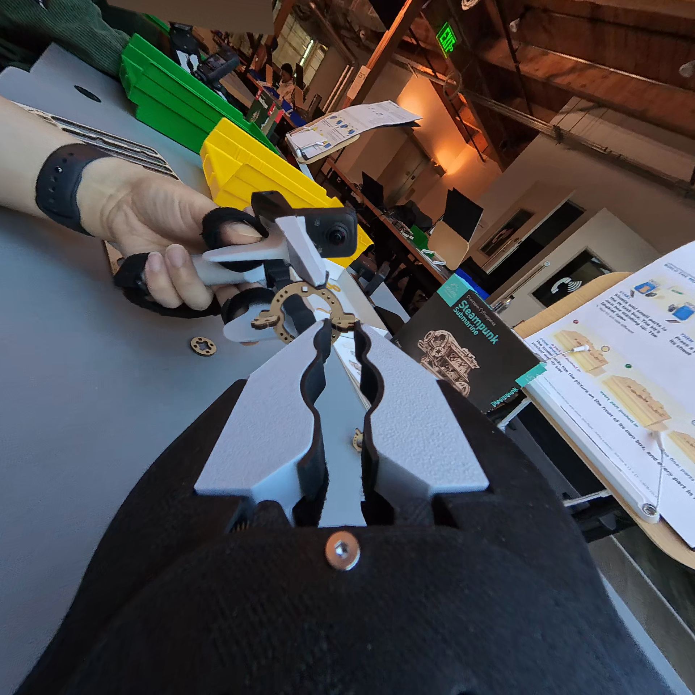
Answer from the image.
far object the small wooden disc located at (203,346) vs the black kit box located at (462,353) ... black kit box
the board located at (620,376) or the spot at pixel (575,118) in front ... board located at (620,376)
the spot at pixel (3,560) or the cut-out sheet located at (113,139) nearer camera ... spot at pixel (3,560)
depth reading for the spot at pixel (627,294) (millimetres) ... 423
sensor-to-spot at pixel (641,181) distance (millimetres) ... 3539
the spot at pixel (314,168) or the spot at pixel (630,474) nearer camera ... spot at pixel (630,474)
